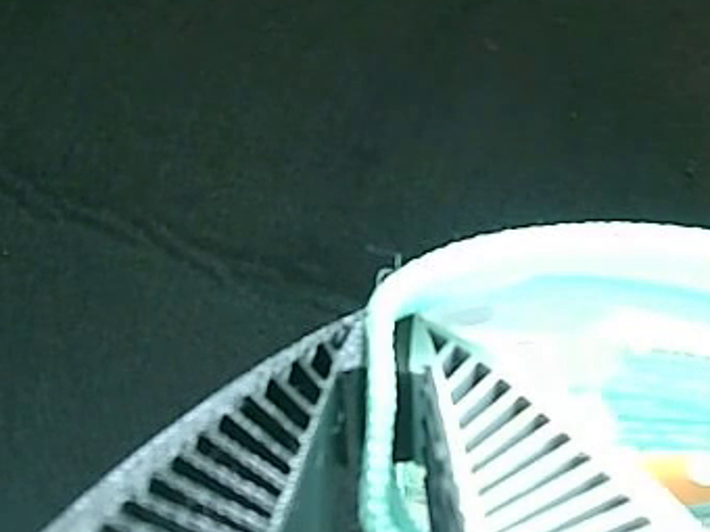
Q1. Under 20 centimeters from the camera, pixel 660,345?
A1. yes

Q2. Depth estimate for pixel 65,46, please. Give it in cm.
A2. It's 32.8 centimeters away.

Q3. Along the viewing direction, how far away is pixel 546,351 in cm?
A3. 14.0 centimeters from the camera.

Q4. Where along the depth axis is pixel 464,493, counting from the camera in cm?
A4. About 9.9 centimeters from the camera.

Q5. Let me know whether pixel 571,161 is farther from the camera than 50 centimeters.
A5. no

Q6. Please report the distance between the lens and pixel 153,401. Give it in cm.
A6. Roughly 29.3 centimeters from the viewpoint.

Q7. I need to know: is pixel 161,364 over 10 centimeters from the camera?
A7. yes

